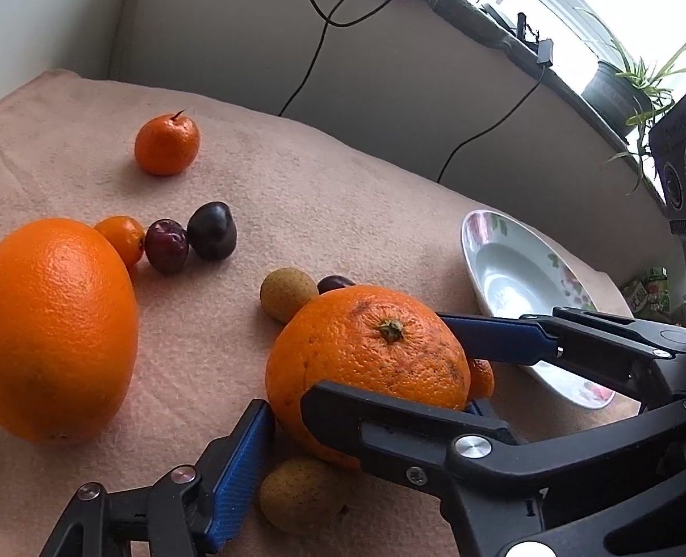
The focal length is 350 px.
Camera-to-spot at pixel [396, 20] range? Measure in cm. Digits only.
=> 32.4
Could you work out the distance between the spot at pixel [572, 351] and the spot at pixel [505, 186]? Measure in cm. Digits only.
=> 46.1
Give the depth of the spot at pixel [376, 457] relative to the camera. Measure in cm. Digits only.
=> 6.5
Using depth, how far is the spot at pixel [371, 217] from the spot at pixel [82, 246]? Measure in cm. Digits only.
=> 19.1
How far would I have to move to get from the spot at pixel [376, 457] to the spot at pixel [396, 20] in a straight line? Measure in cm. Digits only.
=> 43.2
